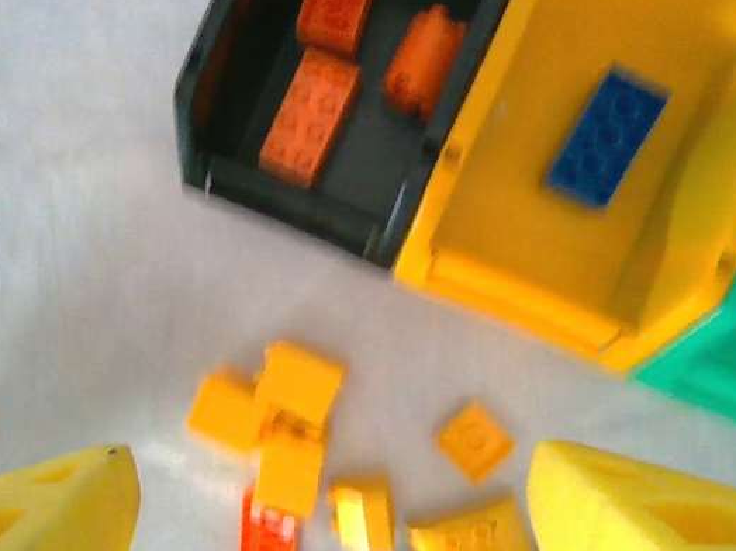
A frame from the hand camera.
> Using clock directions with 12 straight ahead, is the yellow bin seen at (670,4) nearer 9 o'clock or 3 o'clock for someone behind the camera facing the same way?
3 o'clock
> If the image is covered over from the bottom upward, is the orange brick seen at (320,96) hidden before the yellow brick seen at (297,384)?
no
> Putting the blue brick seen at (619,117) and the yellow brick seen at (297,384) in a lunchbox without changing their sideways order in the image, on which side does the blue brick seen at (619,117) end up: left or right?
right
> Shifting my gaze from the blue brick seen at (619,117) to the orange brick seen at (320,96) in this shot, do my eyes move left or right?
left
